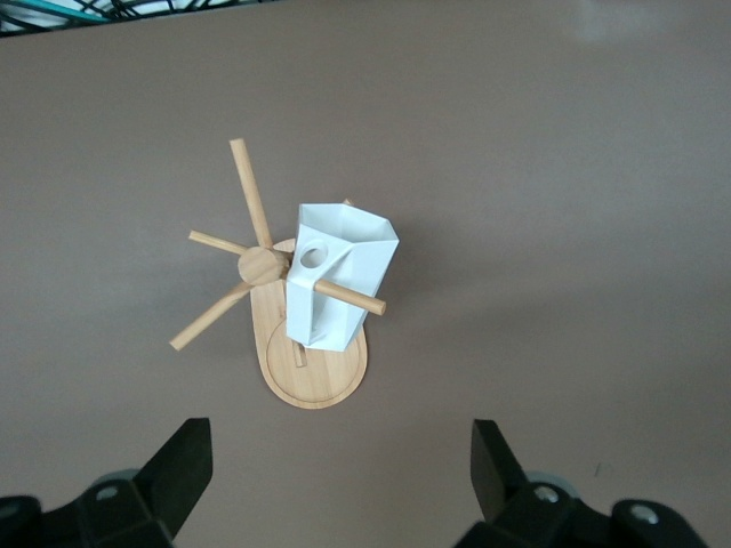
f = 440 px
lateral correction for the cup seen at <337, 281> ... left
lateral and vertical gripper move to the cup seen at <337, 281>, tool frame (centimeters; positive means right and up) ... (-1.3, 4.6)
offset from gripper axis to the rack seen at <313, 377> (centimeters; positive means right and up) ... (-6.2, -9.9)
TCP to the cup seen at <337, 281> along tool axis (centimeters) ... 16.2
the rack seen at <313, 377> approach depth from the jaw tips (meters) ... 0.397
